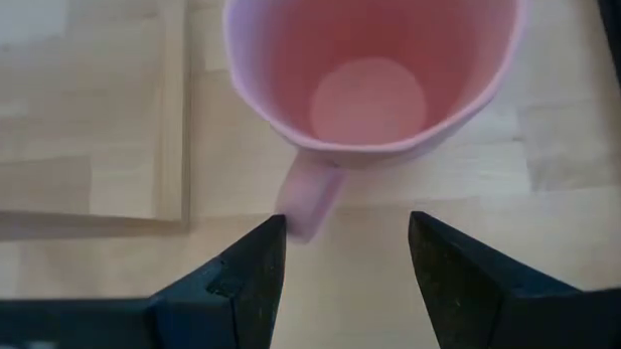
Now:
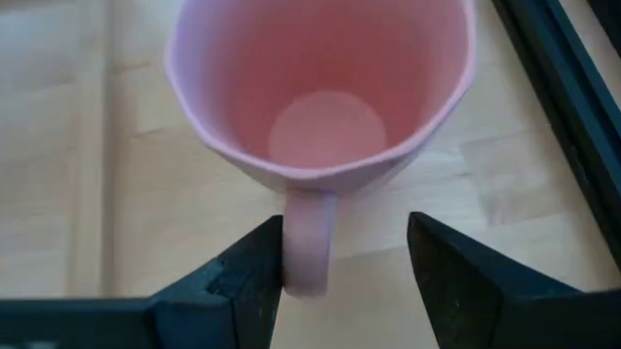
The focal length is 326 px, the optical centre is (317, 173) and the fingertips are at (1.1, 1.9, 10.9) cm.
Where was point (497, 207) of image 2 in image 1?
[545, 174]
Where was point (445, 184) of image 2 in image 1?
[495, 147]
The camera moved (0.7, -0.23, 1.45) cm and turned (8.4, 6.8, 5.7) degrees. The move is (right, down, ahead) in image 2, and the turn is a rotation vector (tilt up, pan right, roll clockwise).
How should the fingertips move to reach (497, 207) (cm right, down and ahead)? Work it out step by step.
Same point in image 1: (545, 174)
Lens distortion: small
Without the rotation = (545, 174) rotated by (-8.4, -6.8, -5.7) degrees = (494, 201)
Disparity in y = 201 − 207 = -6 px, too small to triangulate
Depth ≈ 16.5 cm
Right of the camera = (x − centre x) × depth ÷ focal length = (497 − 317) × 16.5 ÷ 326 = 9.1 cm
Down from the camera = (y − centre y) × depth ÷ focal length = (207 − 173) × 16.5 ÷ 326 = 1.7 cm
From the fingertips = (right, down, depth) − fingertips = (9.1, 1.7, 16.5) − (1.1, 1.9, 10.9) = (8.0, -0.2, 5.6) cm
Would closing now pinch that exact spot? no
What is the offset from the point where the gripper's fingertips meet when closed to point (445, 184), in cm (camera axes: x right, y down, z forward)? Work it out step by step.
Same point in image 1: (495, 147)
Lens distortion: small
Without the rotation = (495, 147) rotated by (-8.4, -6.8, -5.7) degrees = (446, 180)
Disparity in y = 180 − 184 = -4 px, too small to triangulate
Depth ≈ 17.1 cm
Right of the camera = (x − centre x) × depth ÷ focal length = (445 − 317) × 17.1 ÷ 326 = 6.7 cm
Down from the camera = (y − centre y) × depth ÷ focal length = (184 − 173) × 17.1 ÷ 326 = 0.6 cm
From the fingertips = (right, down, depth) − fingertips = (6.7, 0.6, 17.1) − (1.1, 1.9, 10.9) = (5.6, -1.3, 6.2) cm
Would closing now pinch that exact spot? no
